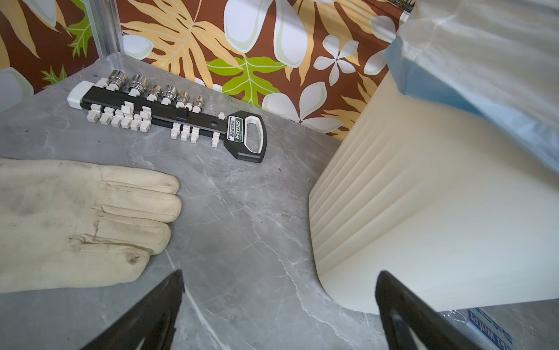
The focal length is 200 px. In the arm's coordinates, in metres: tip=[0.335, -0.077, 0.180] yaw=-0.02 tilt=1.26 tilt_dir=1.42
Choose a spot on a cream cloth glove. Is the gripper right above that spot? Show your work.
Cream cloth glove: pixel (84, 224)
Spot straight below the gripper: (218, 336)
Error right in the picture ~ -0.161 m
Error up in the picture ~ 0.083 m
Picture right, in the arm's axes = (cos(yaw), sin(yaw)) = (cos(-0.02), sin(-0.02)) = (1.000, -0.020)
Picture up, in the arm's axes = (-sin(yaw), cos(yaw)) = (0.020, 1.000)
Move = error right * picture right + error up * picture up = -0.161 * (1.000, -0.020) + 0.083 * (0.020, 1.000) = (-0.159, 0.086) m
Target = tip + move = (0.335, -0.077) + (-0.159, 0.086) = (0.176, 0.009) m
Length of the move = sqrt((-0.159)**2 + 0.086**2) = 0.181 m
Lined up (within 0.02 m)? 0.181 >= 0.02, so no
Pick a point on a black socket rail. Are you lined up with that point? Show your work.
Black socket rail: pixel (169, 111)
Spot straight below the gripper: (218, 336)
Error right in the picture ~ -0.150 m
Error up in the picture ~ 0.292 m
Picture right, in the arm's axes = (cos(yaw), sin(yaw)) = (cos(-0.02), sin(-0.02)) = (1.000, -0.020)
Picture up, in the arm's axes = (-sin(yaw), cos(yaw)) = (0.020, 1.000)
Move = error right * picture right + error up * picture up = -0.150 * (1.000, -0.020) + 0.292 * (0.020, 1.000) = (-0.144, 0.295) m
Target = tip + move = (0.335, -0.077) + (-0.144, 0.295) = (0.191, 0.218) m
Length of the move = sqrt((-0.144)**2 + 0.295**2) = 0.328 m
Lined up (within 0.02 m)? 0.328 >= 0.02, so no
